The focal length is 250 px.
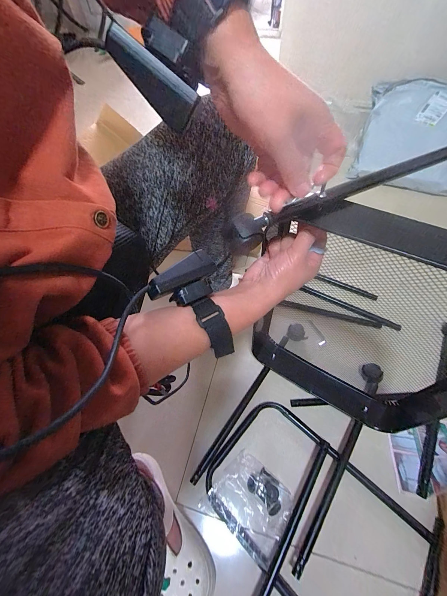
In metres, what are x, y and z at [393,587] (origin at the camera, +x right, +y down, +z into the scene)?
(0.261, 0.443, 0.379)

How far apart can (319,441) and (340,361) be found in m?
0.186

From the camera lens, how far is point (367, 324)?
0.642 metres

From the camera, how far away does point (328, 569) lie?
0.400 metres

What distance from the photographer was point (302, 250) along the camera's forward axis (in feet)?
0.880

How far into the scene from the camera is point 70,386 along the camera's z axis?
0.556 feet

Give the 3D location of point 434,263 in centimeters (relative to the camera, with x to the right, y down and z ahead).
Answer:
(18.3, -3.0, 21.8)

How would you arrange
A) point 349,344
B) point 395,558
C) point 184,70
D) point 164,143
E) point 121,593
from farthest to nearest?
1. point 349,344
2. point 395,558
3. point 164,143
4. point 184,70
5. point 121,593

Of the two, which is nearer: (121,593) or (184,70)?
(121,593)

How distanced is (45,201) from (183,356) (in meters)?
0.163

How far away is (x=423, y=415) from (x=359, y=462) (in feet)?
0.497

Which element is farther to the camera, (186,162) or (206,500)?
(206,500)

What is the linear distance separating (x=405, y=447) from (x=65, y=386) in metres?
0.615

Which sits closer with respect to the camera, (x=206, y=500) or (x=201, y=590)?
(x=201, y=590)

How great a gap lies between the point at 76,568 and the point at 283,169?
278 mm

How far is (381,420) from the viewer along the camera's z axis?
481 millimetres

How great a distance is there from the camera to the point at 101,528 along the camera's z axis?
138 mm

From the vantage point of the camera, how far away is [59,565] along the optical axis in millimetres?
114

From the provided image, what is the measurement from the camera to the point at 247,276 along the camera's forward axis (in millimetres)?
291

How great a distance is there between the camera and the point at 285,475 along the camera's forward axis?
473mm

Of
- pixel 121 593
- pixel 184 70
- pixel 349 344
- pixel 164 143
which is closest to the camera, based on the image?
pixel 121 593

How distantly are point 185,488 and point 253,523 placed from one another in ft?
0.432

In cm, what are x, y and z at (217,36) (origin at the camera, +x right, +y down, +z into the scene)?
(-0.4, -17.5, 17.0)
